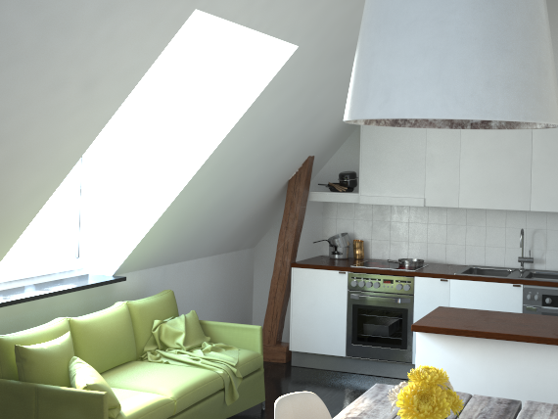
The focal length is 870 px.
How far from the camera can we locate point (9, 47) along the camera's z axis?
11.8ft

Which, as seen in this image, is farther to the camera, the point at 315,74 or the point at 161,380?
the point at 315,74

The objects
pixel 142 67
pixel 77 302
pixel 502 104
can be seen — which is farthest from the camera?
pixel 77 302

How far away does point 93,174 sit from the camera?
6.41m

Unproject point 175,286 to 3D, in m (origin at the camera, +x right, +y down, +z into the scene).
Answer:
(-0.85, 0.63, 7.25)

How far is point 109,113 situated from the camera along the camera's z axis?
15.1 ft

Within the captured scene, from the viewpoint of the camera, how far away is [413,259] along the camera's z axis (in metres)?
7.82

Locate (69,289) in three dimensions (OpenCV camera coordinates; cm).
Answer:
(-136, 51, 573)

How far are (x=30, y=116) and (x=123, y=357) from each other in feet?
7.28

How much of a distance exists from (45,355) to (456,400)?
2.73 meters

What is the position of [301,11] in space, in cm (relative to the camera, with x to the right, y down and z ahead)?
(14, -124, 536)

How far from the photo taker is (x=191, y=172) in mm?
6097

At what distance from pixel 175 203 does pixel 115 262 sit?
0.63 meters

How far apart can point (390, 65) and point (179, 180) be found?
3.75m

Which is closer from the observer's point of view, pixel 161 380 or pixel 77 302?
pixel 161 380

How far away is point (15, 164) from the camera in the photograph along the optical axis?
4306 millimetres

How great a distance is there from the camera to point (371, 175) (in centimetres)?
767

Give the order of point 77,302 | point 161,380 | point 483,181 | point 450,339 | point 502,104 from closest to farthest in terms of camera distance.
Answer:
point 502,104, point 450,339, point 161,380, point 77,302, point 483,181

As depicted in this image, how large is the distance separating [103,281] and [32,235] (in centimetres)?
2143

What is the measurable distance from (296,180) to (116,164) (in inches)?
77.7

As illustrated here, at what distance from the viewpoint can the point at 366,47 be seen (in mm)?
2637

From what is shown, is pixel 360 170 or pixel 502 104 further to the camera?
pixel 360 170

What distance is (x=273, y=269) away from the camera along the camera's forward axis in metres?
7.91
